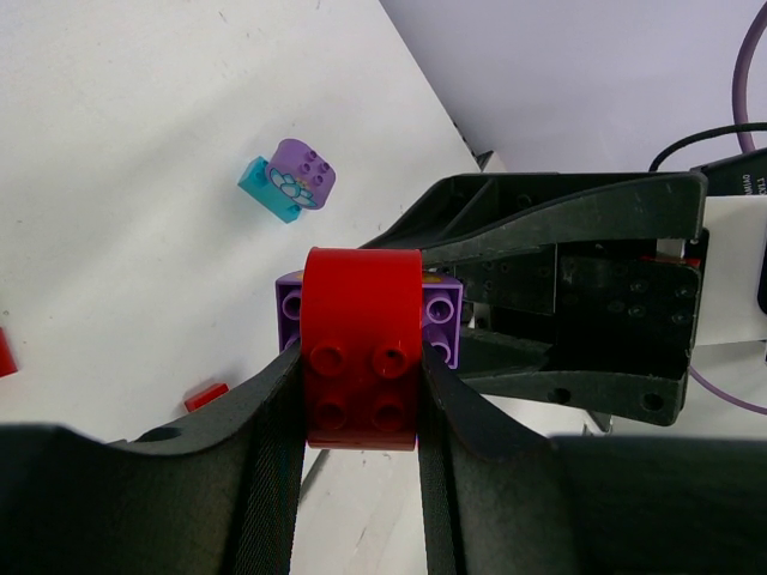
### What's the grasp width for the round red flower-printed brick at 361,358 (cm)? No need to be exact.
3 centimeters, roughly.

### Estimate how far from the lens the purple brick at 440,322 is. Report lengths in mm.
About 149 millimeters from the camera.

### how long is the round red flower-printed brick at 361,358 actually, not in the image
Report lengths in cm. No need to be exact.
Probably 5 centimeters.

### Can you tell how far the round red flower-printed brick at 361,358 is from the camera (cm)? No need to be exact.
I'd say 12 centimeters.

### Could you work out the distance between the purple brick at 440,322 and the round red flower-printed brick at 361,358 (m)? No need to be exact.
I'd say 0.04 meters.

